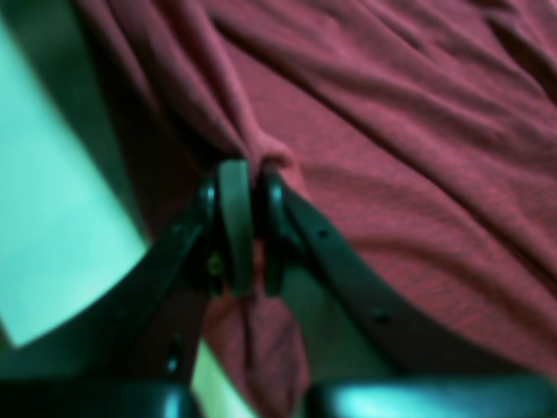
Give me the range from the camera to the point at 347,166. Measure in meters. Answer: 0.188
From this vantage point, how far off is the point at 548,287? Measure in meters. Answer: 0.194
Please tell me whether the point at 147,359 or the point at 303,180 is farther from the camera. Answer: point at 303,180
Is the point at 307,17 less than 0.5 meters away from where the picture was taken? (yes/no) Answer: Yes.
